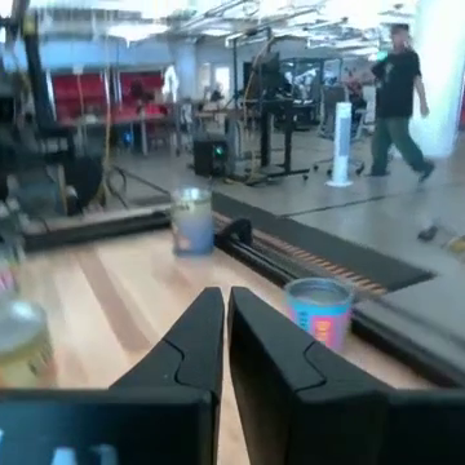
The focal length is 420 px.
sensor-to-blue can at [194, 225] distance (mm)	657
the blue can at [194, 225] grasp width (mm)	66
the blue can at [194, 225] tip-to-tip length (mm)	105
